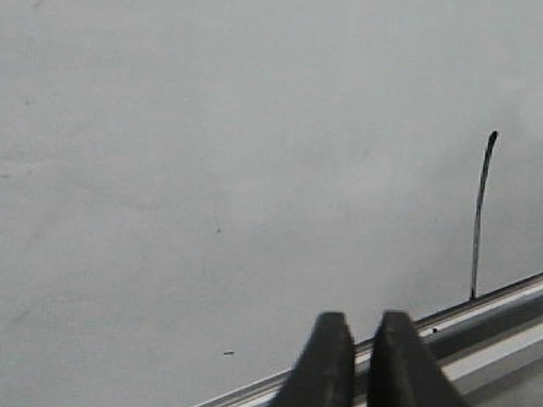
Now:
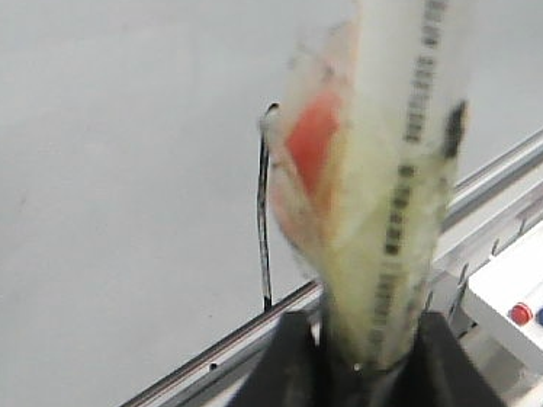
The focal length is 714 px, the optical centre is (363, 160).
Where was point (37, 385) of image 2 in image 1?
[342, 290]
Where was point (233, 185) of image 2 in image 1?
[463, 183]
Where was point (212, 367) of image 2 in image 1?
[434, 330]
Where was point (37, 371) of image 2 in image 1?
[345, 278]
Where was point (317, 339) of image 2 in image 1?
on the gripper
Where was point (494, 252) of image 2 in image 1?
out of view
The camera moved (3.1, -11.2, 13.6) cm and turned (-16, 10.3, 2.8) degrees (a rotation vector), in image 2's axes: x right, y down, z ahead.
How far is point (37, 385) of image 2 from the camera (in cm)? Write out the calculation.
Match in image 1: (342, 290)
Lens distortion: small
Corrected for the turn = (342, 290) rotated by (16, -10.3, -2.8) degrees = (213, 93)
Shift in y = 93 − 385 = -292 px
Pixels from centre = 93 − 160 = -67 px
Depth = (focal length × move down − pixels from centre × move ahead) / shift = (714 × (-11.2) − (-67) × 13.6) / (-292) = (-7996.8 − (-911.2)) / (-292) = -7085.6 / (-292) = 24.3 cm
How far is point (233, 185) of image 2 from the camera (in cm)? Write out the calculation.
Match in image 1: (463, 183)
Lens distortion: small
Corrected for the turn = (463, 183) rotated by (16, -10.3, -2.8) degrees = (330, -22)
Shift in y = -22 − 185 = -207 px
Pixels from centre = -22 − 160 = -182 px
Depth = (focal length × move down − pixels from centre × move ahead) / shift = (714 × (-11.2) − (-182) × 13.6) / (-207) = (-7996.8 − (-2475.2)) / (-207) = -5521.6 / (-207) = 26.7 cm
